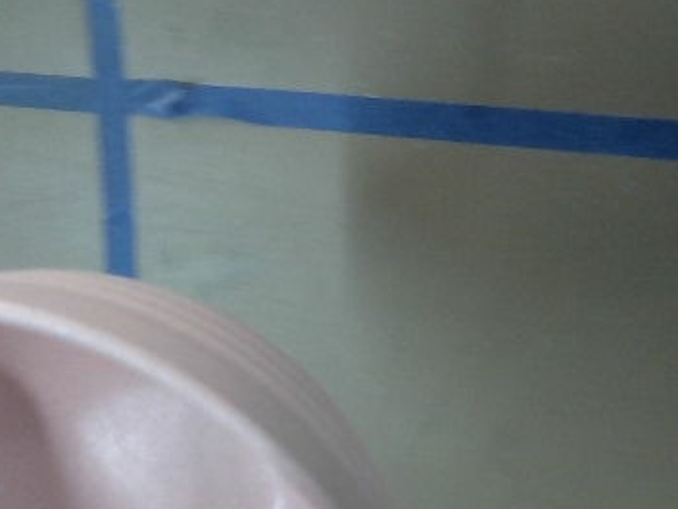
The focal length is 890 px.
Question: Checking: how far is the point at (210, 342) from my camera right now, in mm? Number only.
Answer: 128

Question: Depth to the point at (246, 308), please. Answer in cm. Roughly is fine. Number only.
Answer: 26

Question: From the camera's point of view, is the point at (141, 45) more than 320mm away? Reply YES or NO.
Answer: NO.

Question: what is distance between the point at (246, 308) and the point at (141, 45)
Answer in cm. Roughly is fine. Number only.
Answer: 8

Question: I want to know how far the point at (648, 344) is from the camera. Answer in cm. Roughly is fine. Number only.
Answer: 23

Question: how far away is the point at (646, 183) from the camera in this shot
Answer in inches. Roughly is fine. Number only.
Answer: 9

